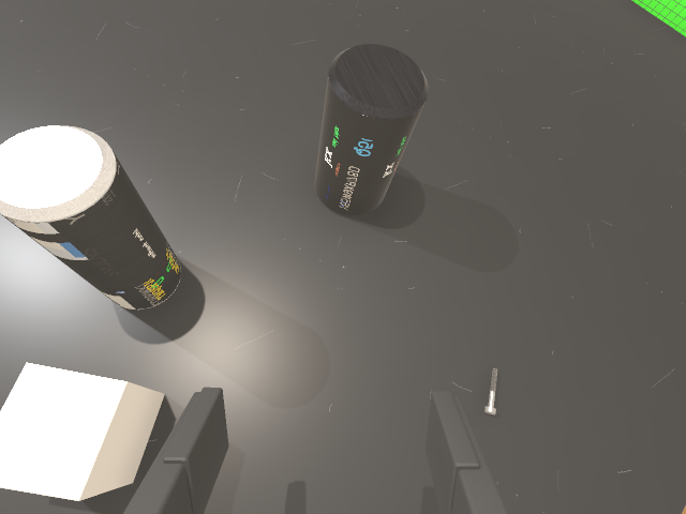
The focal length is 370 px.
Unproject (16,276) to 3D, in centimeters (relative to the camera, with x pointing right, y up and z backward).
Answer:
(-23.6, -1.4, -27.1)

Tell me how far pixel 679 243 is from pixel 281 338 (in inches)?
15.90

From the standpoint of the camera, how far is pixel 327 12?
0.452m

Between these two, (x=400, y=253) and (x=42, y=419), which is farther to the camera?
(x=400, y=253)

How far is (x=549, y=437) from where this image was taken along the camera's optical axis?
0.913 ft

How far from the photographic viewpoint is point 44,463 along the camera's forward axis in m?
0.173

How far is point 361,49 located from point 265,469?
11.09 inches

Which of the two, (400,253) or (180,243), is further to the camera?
(400,253)

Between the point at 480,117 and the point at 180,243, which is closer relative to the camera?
the point at 180,243

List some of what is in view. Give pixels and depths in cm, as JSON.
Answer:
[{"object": "bolt", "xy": [492, 393], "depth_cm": 28.0}, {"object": "block", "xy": [73, 433], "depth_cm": 17.9}, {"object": "can", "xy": [87, 213], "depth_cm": 16.6}]

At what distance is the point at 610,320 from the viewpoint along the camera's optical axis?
0.328 m

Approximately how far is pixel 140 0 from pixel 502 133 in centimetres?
42.3

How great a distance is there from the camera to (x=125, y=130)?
1.111 ft

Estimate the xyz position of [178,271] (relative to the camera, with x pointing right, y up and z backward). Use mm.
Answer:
(-122, -11, -278)

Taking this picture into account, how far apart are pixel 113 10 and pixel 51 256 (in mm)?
291

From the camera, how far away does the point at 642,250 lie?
36.7cm

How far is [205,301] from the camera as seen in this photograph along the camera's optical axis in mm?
284

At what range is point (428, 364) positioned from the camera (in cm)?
28.8
